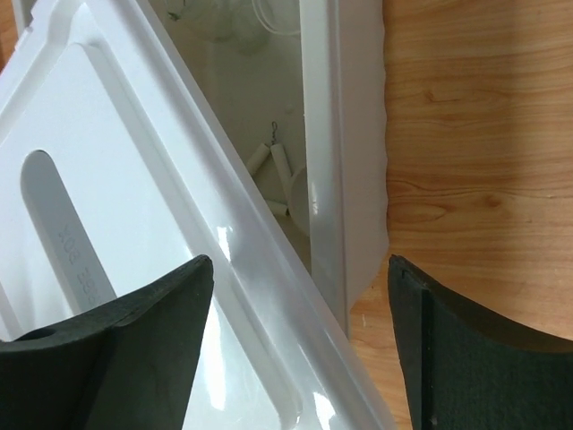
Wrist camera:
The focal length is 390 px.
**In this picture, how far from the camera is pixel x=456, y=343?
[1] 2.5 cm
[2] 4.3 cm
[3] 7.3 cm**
[3] 7.3 cm

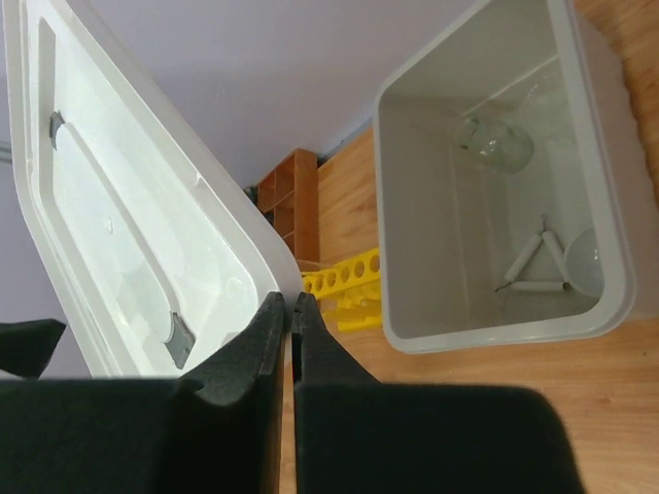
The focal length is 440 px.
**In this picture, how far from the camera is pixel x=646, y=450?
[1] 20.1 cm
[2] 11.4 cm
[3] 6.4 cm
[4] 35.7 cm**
[4] 35.7 cm

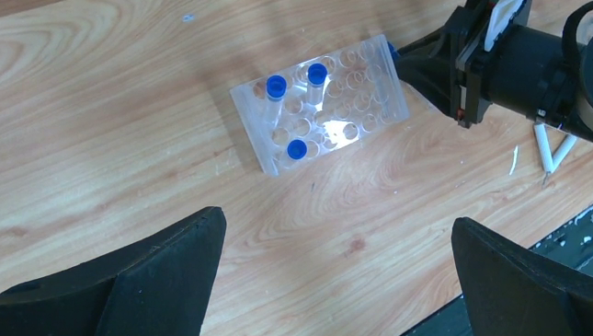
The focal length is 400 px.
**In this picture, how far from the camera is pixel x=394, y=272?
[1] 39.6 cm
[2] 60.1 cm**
[1] 39.6 cm

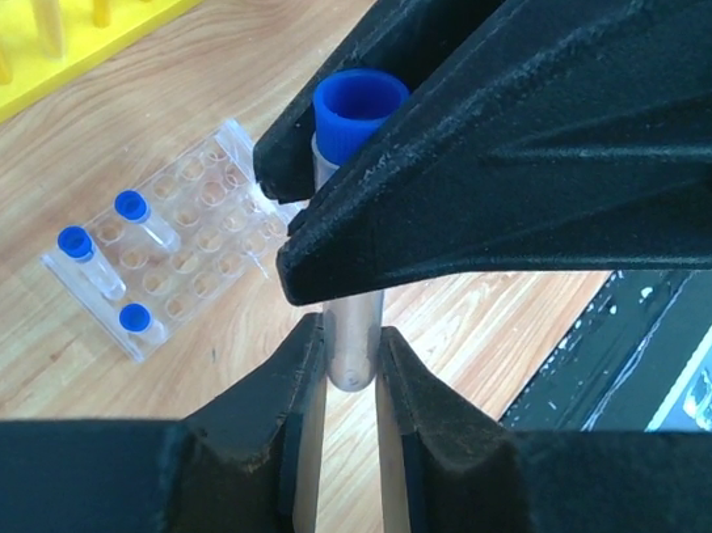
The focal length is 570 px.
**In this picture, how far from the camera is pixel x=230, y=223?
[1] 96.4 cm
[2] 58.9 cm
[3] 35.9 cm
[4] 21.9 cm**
[3] 35.9 cm

